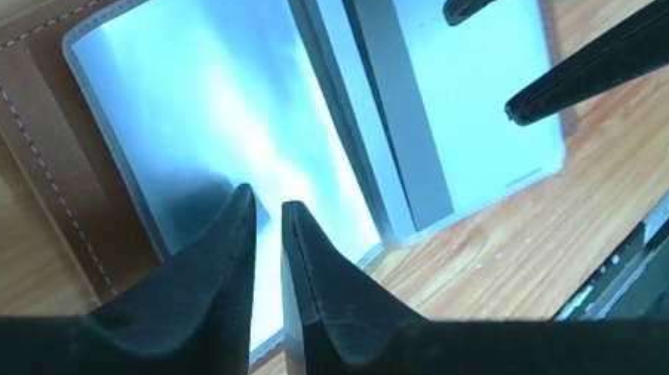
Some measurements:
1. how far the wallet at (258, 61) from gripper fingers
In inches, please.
1.4
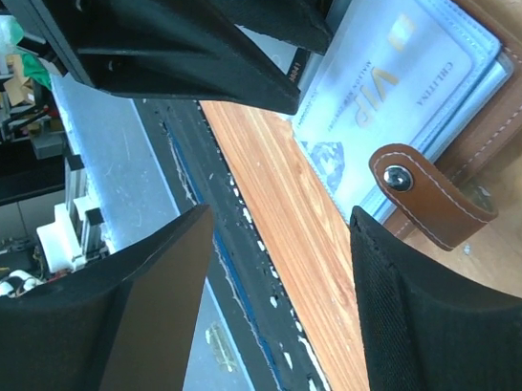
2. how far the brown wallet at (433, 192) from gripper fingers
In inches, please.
2.2
